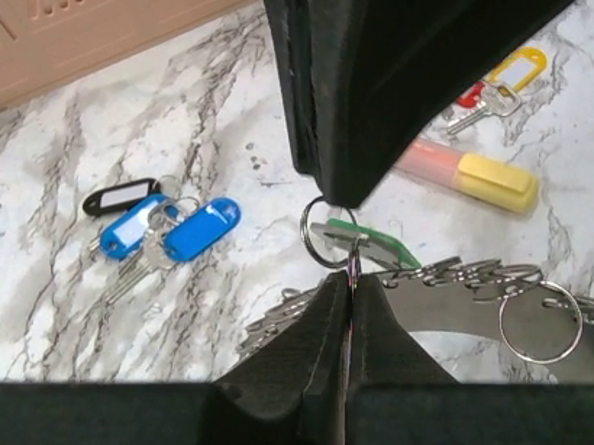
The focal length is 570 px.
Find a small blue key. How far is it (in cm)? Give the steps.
Location: (216, 219)
Endpoints: (168, 254), (235, 205)
Size in pixels = √((235 - 168)² + (254 - 205)²) = 83 px
Physical size ≈ 4.6 cm
Distance from the camera = focal length × physical size / size in pixels = 570 × 4.6 / 83 = 31.6 cm
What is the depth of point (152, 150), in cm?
37.3
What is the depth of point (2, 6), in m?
0.36
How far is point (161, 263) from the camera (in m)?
0.32
